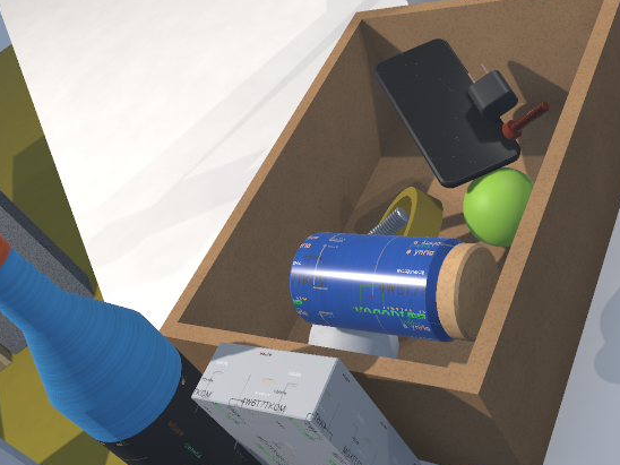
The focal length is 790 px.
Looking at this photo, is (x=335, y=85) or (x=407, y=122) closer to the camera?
(x=407, y=122)

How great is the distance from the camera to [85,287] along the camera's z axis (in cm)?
252.5

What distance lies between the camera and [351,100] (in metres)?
0.753

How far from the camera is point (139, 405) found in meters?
0.479

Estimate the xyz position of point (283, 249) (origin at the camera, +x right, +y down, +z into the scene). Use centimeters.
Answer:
(-2.3, 1.5, 68.3)

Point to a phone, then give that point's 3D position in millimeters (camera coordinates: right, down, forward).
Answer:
(444, 113), at (110, -98, 649)

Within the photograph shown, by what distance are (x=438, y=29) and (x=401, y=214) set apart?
0.200m

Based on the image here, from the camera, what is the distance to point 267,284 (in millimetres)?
669

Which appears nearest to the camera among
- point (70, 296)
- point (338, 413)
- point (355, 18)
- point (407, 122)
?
point (338, 413)

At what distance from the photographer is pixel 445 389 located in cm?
44.7

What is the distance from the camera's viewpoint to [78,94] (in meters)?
1.257

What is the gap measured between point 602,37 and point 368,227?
26.6cm

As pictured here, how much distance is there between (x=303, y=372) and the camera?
43.2cm

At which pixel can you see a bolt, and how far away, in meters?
[515,127], 0.615 meters

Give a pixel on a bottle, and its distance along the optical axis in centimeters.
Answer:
[111, 372], 46.5 centimeters

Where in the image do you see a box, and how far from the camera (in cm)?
(310, 425), 41.6 cm

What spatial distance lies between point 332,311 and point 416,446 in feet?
0.360

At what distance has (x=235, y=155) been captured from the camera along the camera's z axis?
93.1 centimetres

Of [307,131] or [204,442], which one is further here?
[307,131]

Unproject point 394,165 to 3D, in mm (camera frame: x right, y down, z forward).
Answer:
(83, -66, 782)

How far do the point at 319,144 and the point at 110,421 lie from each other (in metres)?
0.333
